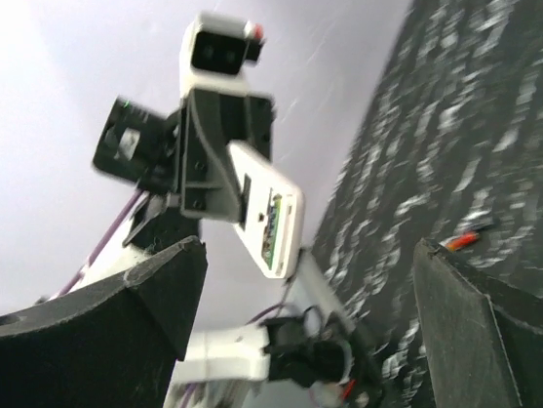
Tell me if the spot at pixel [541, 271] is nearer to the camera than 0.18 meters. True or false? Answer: False.
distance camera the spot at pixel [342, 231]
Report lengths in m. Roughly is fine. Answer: Depth: 0.78 meters.
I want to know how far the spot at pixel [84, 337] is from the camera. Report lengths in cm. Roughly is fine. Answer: Looks like 8 centimeters.
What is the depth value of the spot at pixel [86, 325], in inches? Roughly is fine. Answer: Maybe 3 inches.
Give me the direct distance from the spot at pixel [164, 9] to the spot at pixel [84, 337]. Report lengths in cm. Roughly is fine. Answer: The distance is about 73 centimeters.
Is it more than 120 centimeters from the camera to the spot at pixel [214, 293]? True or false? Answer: False.
